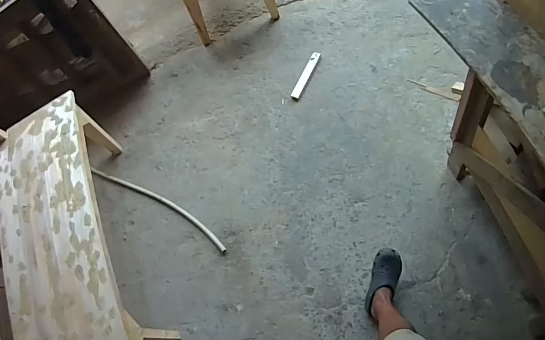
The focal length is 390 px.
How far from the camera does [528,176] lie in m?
0.961

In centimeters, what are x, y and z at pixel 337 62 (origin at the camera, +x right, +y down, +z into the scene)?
(30.9, -49.4, 176.4)

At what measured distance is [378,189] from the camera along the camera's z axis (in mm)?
1503

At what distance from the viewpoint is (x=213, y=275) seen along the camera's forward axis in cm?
150.0

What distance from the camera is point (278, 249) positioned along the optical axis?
1.491 m

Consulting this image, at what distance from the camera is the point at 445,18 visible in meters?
0.785

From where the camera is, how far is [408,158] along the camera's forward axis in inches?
59.71

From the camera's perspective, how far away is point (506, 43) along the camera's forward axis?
71.8 centimetres

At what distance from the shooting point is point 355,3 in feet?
6.157

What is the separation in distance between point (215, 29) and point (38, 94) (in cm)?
104.0

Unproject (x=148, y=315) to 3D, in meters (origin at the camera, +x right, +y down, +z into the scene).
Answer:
(-0.476, 0.602, 1.445)

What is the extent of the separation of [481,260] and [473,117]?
1.892 feet

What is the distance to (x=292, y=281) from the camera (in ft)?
4.668

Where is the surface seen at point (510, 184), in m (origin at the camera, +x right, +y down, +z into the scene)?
(0.681, 0.067, 0.974)
